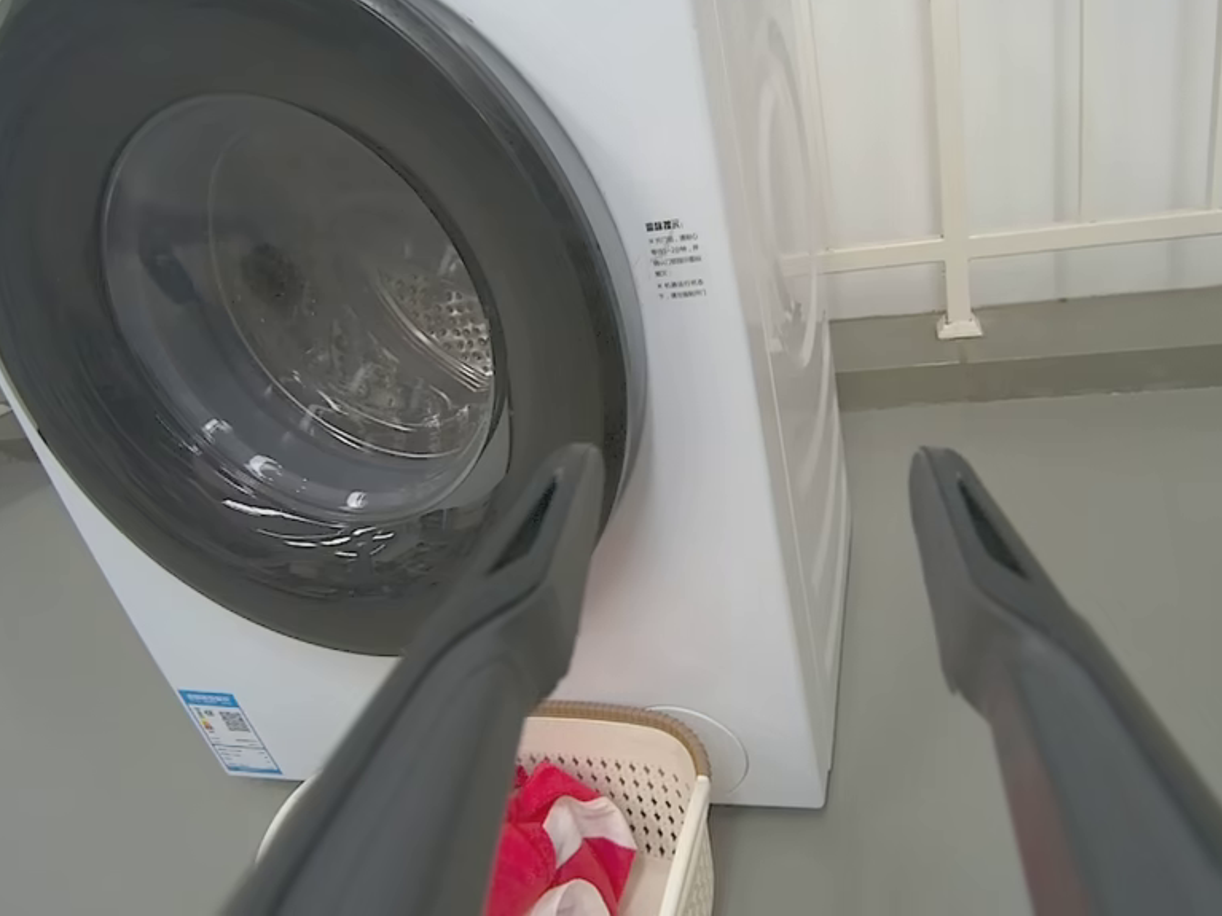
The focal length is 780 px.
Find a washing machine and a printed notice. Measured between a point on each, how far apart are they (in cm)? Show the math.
Washing machine: pixel (324, 45), depth ~ 41.7 cm
Printed notice: pixel (671, 241), depth ~ 46.7 cm
Offset across the image ~ 20.8 cm
Depth offset = 46.7 - 41.7 = 5.0 cm
Straight-line distance = sqrt(offset across the image**2 + depth offset**2) = sqrt(20.8**2 + 5.0**2) = 21.4 cm
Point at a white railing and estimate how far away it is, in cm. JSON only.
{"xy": [961, 244], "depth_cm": 138.3}
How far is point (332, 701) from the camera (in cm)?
71.1
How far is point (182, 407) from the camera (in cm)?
61.3
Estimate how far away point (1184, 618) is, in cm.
81.8
